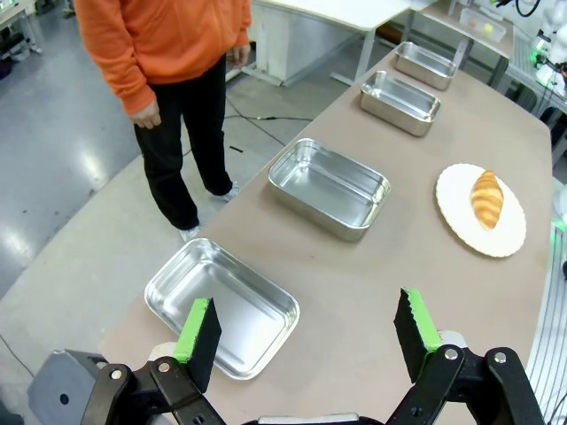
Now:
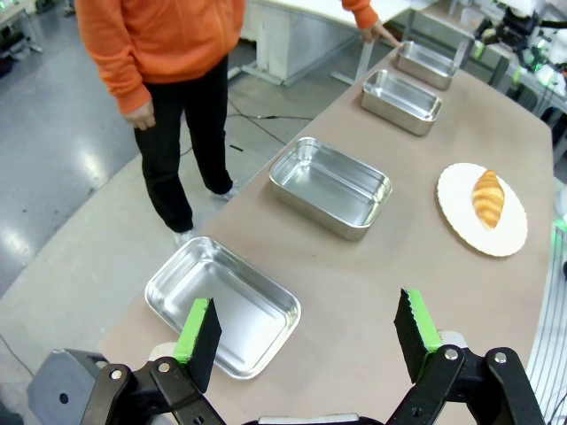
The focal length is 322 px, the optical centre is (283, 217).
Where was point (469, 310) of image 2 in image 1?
[468, 310]
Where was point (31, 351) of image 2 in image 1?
[31, 352]
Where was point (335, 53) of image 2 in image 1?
[334, 54]
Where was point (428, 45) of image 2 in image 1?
[427, 45]
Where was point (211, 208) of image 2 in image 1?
[211, 209]
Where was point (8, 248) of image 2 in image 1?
[8, 249]
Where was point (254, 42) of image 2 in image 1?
[254, 43]
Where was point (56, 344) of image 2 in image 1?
[56, 345]
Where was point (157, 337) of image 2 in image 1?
[156, 338]
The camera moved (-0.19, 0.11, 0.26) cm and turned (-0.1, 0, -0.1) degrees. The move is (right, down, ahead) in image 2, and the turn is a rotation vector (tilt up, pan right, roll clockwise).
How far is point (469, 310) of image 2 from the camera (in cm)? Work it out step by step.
Same point in image 1: (468, 310)
Lens distortion: too large to triangulate
Depth ≈ 45.3 cm
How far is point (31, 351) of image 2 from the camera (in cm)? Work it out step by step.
Same point in image 1: (31, 352)
Lens distortion: too large to triangulate
Depth ≈ 113.2 cm
